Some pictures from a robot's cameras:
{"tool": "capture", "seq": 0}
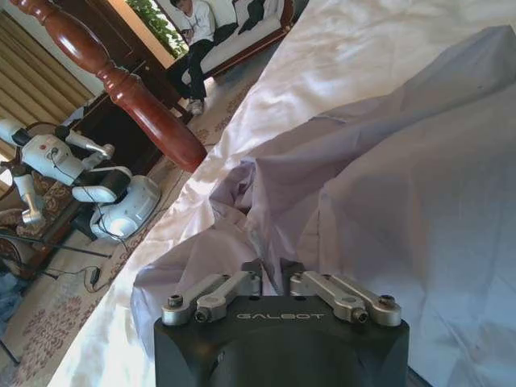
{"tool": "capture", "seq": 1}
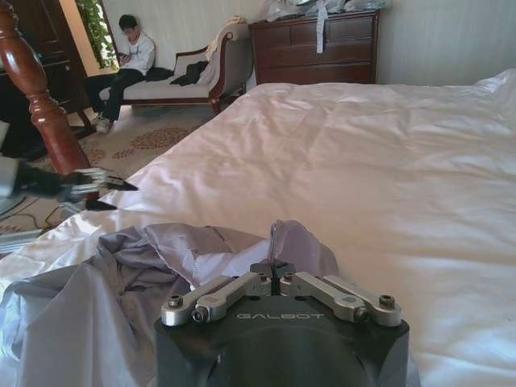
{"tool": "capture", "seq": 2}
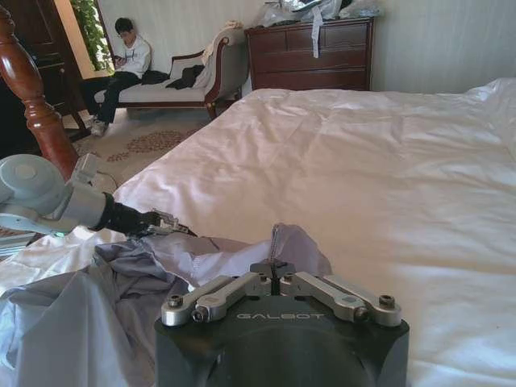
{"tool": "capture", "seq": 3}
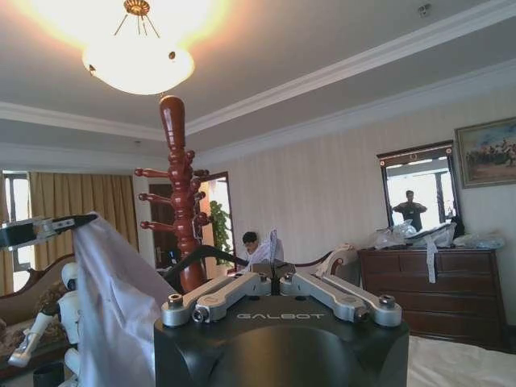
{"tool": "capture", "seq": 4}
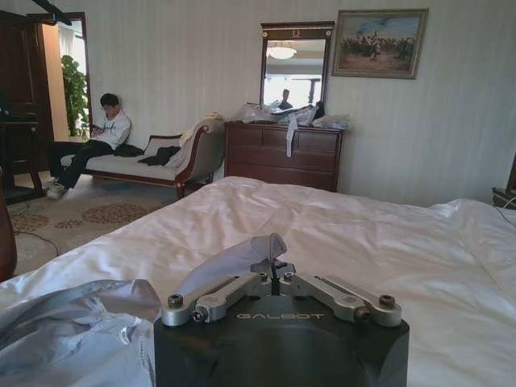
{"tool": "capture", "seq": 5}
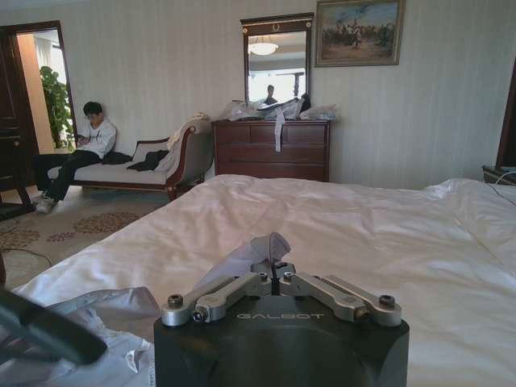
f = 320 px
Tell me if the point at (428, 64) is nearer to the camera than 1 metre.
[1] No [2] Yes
1
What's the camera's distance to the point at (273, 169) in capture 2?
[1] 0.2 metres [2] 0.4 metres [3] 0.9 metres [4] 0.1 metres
3
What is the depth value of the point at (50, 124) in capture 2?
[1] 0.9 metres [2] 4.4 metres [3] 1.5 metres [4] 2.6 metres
1
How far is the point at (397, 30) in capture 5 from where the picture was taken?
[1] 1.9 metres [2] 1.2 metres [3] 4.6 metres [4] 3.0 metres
4
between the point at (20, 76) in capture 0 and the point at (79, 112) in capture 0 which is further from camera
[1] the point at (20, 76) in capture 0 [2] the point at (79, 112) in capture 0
1
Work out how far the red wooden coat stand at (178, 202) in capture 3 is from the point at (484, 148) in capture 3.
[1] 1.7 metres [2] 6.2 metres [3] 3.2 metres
3
